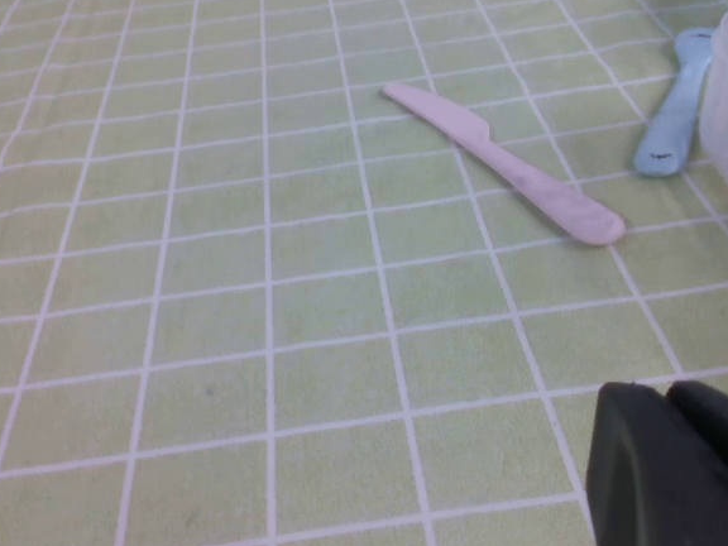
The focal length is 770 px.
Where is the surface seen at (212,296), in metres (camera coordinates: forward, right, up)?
(0.304, -0.060, -0.009)

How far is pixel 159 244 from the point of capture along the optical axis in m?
0.333

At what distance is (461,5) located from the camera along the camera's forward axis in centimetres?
48.1

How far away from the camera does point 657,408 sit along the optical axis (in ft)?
0.334

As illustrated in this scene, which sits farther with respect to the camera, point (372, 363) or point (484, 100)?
point (484, 100)

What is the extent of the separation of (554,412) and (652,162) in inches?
5.54

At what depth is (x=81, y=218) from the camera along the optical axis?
0.354 metres

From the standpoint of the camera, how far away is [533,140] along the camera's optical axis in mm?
358

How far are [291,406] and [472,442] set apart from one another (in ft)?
0.202

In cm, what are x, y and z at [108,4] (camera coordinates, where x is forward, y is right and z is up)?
(54.6, -17.9, 18.9)

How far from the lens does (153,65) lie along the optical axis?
1.530ft

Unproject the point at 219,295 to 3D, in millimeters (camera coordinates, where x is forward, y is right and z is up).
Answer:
(303, -57, -9)

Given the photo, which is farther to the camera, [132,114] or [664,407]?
[132,114]

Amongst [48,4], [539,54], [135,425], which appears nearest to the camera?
[135,425]

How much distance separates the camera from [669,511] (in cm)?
7.6

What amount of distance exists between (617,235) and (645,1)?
224mm

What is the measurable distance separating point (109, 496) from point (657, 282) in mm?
201

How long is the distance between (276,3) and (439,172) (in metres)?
0.233

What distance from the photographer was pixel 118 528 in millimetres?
231

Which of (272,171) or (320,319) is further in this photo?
(272,171)

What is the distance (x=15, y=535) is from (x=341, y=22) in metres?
0.355

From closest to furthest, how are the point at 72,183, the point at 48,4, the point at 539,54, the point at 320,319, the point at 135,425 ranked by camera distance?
1. the point at 135,425
2. the point at 320,319
3. the point at 72,183
4. the point at 539,54
5. the point at 48,4

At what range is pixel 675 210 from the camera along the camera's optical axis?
31.0 centimetres
